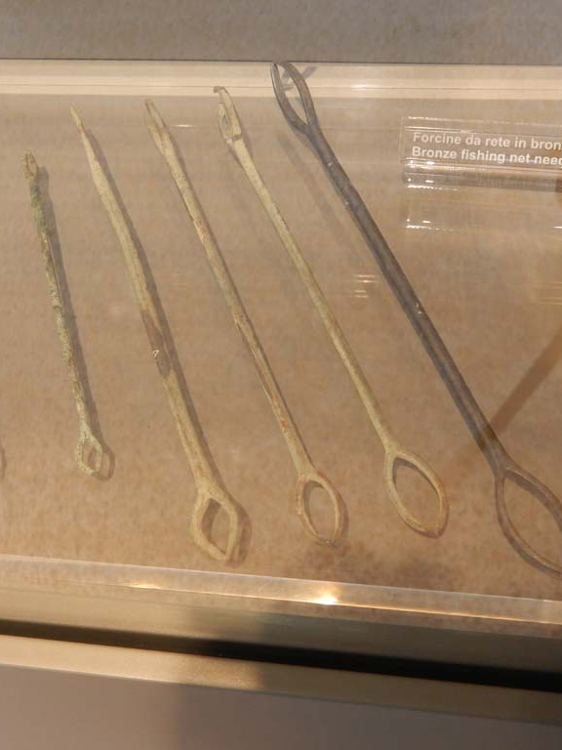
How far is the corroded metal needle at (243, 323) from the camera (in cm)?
42.3
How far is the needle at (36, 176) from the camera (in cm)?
43.2
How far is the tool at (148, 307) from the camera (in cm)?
42.5
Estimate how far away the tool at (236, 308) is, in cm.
42.3
